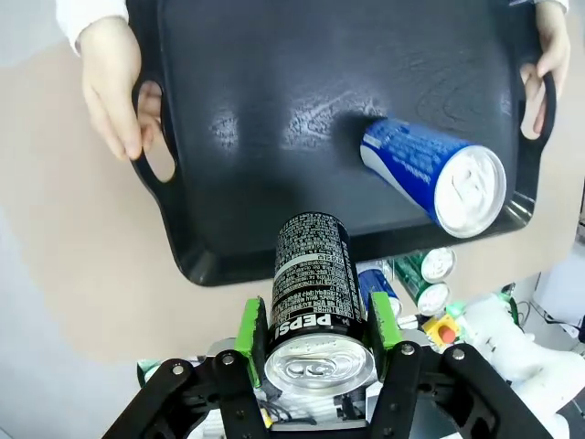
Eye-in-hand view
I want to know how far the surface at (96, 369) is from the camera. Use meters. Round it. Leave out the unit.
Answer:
1.60
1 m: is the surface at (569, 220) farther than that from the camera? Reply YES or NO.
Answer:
NO
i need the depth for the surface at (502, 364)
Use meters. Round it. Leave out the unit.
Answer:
0.63
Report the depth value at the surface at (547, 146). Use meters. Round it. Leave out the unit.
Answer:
0.50
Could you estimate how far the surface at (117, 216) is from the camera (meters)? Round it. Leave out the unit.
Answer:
0.47
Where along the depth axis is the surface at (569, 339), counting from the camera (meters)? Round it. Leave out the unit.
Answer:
1.62
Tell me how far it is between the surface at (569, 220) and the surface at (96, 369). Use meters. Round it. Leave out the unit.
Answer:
2.26
